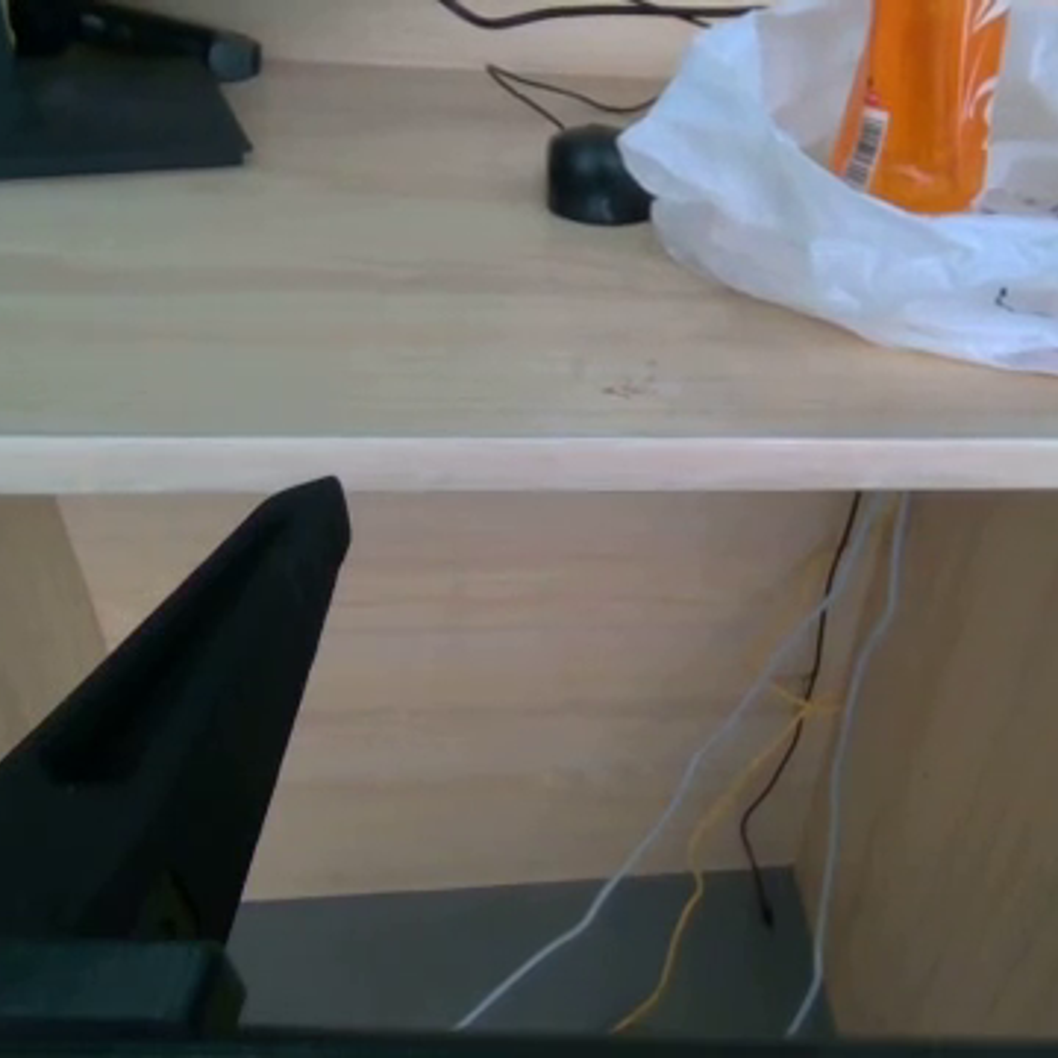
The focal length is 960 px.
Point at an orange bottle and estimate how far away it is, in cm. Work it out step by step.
Position in the image: (909, 160)
Edges: (855, 90), (988, 110)
Size in pixels = sqrt((988 - 855)^2 + (110 - 90)^2) = 134 px
Physical size ≈ 5.6 cm
Distance = focal length * physical size / size in pixels = 960 * 5.6 / 134 = 40.1 cm
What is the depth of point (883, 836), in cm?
92.5
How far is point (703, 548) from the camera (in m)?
0.902
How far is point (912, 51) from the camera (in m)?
0.390
